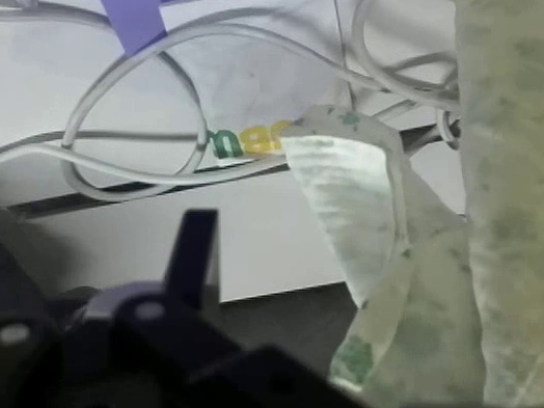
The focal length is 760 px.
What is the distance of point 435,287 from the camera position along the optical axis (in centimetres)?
24.0

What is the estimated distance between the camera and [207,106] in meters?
0.602

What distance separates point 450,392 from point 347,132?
14.7 cm

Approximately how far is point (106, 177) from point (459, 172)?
1.009ft

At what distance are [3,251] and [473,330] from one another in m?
0.565

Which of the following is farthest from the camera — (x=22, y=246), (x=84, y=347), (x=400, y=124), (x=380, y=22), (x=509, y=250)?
(x=22, y=246)

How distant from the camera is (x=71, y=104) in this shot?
610mm

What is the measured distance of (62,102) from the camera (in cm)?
60.8

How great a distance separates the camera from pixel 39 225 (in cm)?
70.4

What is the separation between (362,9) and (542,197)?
32.4cm

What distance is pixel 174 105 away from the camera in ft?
1.999

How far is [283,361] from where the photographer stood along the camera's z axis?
98 millimetres

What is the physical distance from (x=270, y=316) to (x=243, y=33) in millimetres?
336

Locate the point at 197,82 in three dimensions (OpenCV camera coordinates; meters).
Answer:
(-0.058, -0.095, 0.587)

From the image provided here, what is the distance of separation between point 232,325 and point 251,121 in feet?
0.822

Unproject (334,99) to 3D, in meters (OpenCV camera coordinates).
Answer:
(0.050, -0.084, 0.600)

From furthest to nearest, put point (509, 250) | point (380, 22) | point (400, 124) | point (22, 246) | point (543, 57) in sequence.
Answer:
point (22, 246) > point (400, 124) > point (380, 22) > point (543, 57) > point (509, 250)

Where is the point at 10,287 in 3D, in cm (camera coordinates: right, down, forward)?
(-23.9, 7.5, 70.9)

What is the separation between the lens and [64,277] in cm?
75.5

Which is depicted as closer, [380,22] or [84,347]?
[84,347]

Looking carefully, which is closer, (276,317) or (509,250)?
(509,250)

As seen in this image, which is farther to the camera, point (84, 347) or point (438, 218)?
point (438, 218)

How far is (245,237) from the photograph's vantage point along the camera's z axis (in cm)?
72.1
